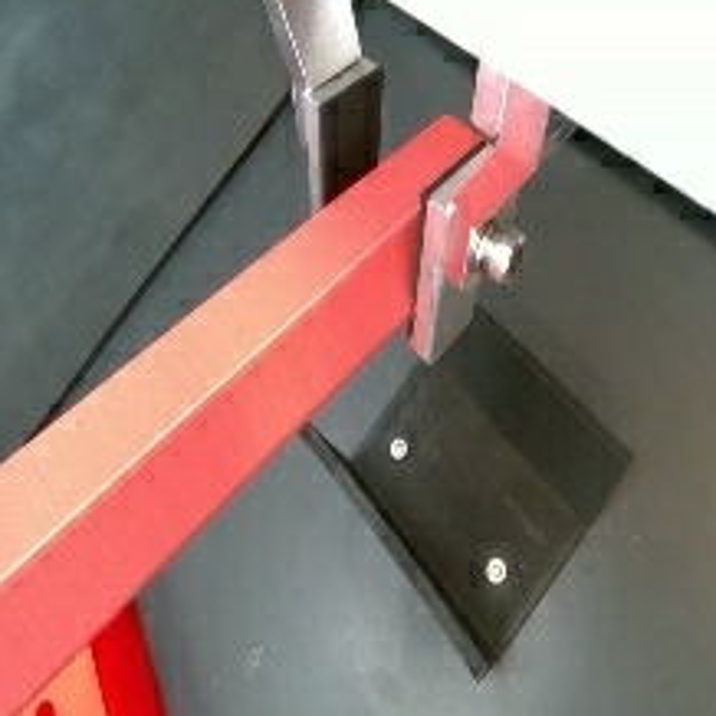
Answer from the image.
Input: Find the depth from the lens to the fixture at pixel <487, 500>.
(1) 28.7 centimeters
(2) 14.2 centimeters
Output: (1)
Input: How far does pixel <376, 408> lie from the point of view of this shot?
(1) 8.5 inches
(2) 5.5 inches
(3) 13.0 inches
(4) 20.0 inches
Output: (3)
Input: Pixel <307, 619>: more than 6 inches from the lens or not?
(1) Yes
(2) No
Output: (1)
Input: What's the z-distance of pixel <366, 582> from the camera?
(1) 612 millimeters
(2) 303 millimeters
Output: (2)
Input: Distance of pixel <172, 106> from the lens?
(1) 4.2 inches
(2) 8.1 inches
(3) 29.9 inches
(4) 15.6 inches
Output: (4)
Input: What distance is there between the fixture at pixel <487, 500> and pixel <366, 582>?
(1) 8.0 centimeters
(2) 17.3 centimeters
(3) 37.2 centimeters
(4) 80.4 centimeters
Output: (1)
